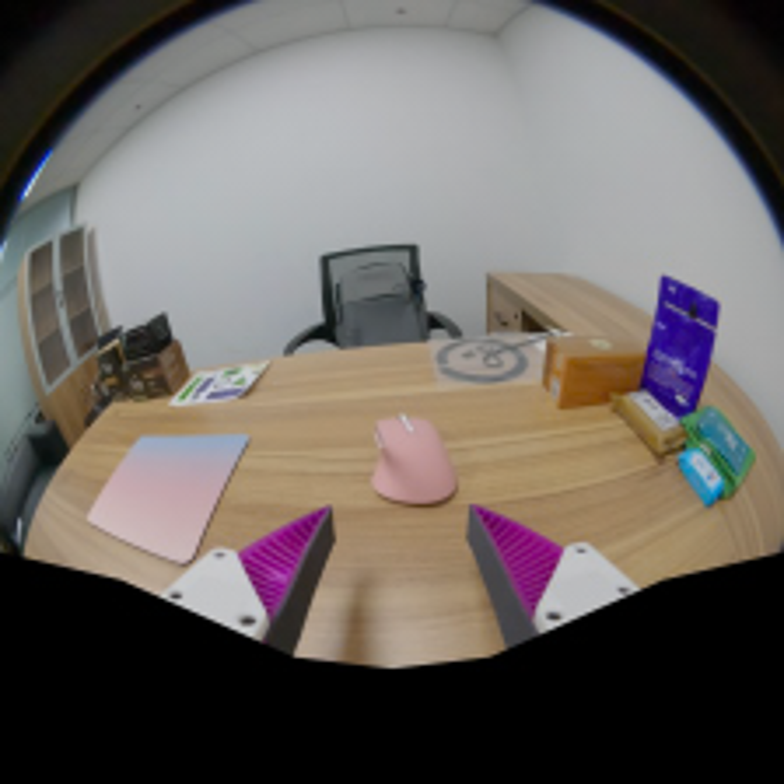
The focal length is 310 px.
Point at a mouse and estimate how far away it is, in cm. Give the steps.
Position in the image: (414, 467)
Edges: (379, 458), (446, 458)
Span in pixels = 446 - 379 = 67 px
Physical span ≈ 6.4 cm
Depth = focal length * physical span / span in pixels = 310 * 6.4 / 67 = 29.6 cm
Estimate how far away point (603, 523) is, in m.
0.209
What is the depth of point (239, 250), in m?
1.493
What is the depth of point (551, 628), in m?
0.053
